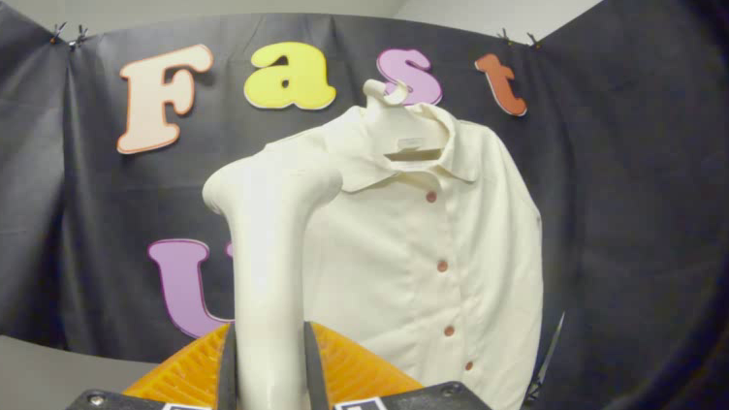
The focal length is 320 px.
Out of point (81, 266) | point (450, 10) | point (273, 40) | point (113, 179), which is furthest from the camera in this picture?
point (450, 10)

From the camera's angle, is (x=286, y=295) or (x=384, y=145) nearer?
(x=286, y=295)

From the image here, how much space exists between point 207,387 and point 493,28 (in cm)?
200.7

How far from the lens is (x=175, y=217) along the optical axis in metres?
0.602

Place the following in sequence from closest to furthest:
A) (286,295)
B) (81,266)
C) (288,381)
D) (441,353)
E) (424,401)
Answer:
(424,401)
(288,381)
(286,295)
(441,353)
(81,266)

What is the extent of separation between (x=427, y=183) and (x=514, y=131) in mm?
751

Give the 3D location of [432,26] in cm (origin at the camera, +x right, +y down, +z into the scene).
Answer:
(30.8, -73.7, 99.9)

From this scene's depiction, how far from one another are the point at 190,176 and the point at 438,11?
218.5 cm

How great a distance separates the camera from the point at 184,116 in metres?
0.639

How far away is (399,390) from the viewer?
0.090 meters

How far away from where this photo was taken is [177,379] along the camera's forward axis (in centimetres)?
7.9

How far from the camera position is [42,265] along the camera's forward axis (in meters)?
0.386

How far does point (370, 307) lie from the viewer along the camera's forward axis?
1.104 feet

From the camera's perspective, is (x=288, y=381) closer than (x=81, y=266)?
Yes

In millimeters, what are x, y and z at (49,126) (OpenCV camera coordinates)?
(-731, -216, 454)

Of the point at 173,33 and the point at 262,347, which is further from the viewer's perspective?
the point at 173,33

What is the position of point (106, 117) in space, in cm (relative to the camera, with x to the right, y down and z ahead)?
(-62.3, -25.1, 56.5)

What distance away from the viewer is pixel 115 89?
582 millimetres

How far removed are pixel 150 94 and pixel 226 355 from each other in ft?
2.586

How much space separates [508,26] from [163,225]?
188.8 cm

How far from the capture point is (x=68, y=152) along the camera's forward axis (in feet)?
1.626

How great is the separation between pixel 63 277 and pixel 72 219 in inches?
6.27

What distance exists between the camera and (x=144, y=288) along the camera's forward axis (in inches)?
22.12
